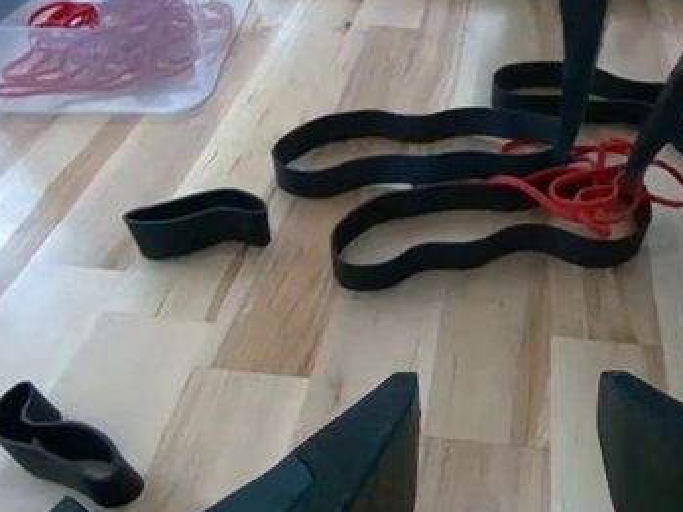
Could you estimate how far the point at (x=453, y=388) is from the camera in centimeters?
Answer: 22.6cm.
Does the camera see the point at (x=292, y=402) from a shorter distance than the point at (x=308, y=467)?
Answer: No.
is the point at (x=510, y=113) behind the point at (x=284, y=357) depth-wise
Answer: Yes.
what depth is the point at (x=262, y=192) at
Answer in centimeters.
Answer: 32.0cm.
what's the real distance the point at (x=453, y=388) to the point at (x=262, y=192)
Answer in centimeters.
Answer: 14.4cm.
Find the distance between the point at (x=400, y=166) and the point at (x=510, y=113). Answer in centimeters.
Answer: 6.9cm.
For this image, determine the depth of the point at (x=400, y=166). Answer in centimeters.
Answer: 30.8cm.
